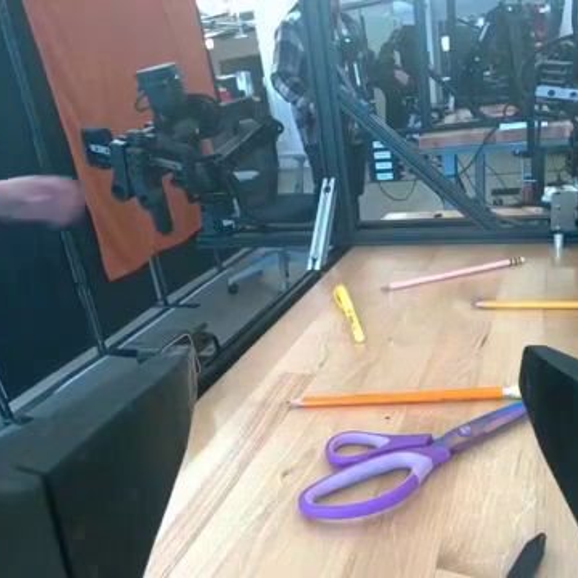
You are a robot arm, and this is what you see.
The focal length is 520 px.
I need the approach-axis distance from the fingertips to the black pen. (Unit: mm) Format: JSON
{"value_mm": 108}
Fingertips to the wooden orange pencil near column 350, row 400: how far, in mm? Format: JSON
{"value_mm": 325}
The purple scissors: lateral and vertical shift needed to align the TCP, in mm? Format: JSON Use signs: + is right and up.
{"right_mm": 46, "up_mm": -168}
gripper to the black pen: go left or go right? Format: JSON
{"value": "right"}
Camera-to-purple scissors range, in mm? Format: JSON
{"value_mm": 346}
